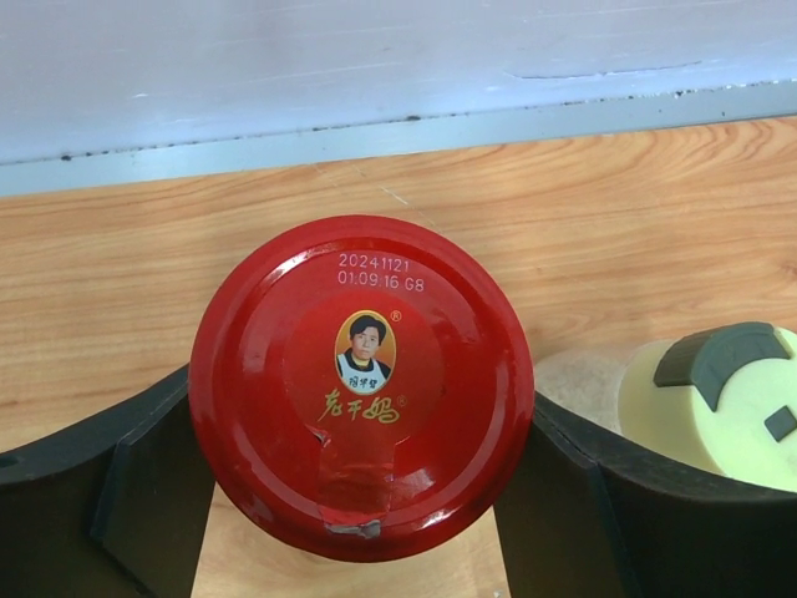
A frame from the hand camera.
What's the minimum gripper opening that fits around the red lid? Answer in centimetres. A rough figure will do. 6 centimeters
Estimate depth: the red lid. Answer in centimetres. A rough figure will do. 10 centimeters
